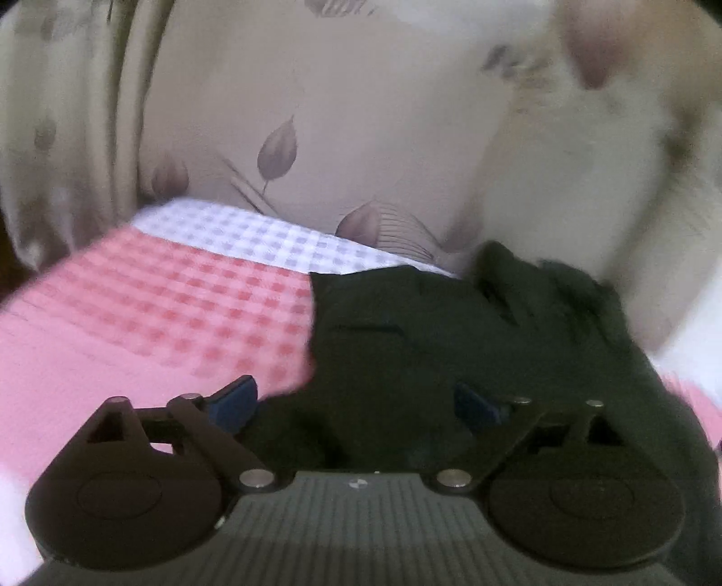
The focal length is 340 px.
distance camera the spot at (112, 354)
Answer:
20.1 cm.
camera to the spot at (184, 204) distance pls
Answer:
41.8 cm.
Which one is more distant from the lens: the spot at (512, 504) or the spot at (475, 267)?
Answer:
The spot at (475, 267).
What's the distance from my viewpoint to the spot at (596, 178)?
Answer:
31.1 cm.
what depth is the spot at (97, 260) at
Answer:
27.2 cm.
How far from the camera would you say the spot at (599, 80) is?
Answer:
22.3 cm.
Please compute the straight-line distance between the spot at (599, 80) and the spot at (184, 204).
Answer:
54.3 cm.
